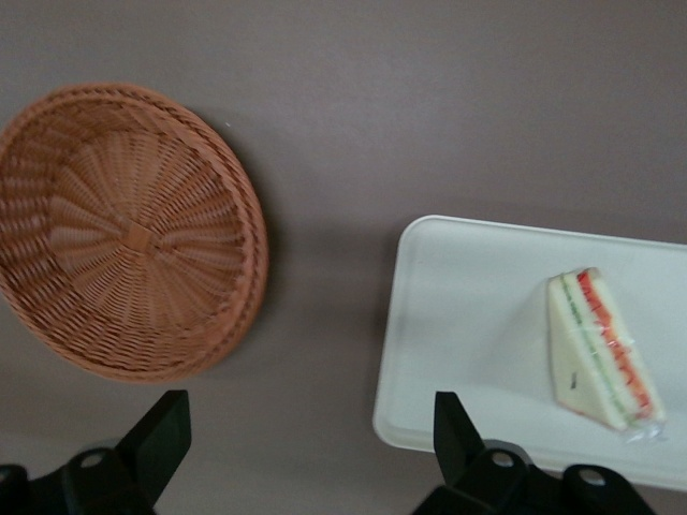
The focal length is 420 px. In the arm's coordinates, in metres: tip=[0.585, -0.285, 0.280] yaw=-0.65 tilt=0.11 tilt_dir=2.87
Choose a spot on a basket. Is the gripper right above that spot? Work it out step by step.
Basket: pixel (134, 236)
Where the gripper would land: (359, 259)
Error right in the picture ~ -0.236 m
Error up in the picture ~ 0.025 m
Picture right, in the arm's axes = (cos(yaw), sin(yaw)) = (cos(-0.65), sin(-0.65)) = (0.796, -0.605)
Picture up, in the arm's axes = (-sin(yaw), cos(yaw)) = (0.605, 0.796)
Move = error right * picture right + error up * picture up = -0.236 * (0.796, -0.605) + 0.025 * (0.605, 0.796) = (-0.173, 0.163) m
Target = tip + move = (0.585, -0.285) + (-0.173, 0.163) = (0.412, -0.122) m
Length of the move = sqrt((-0.173)**2 + 0.163**2) = 0.238 m
Lined up (within 0.02 m)? 0.238 >= 0.02, so no
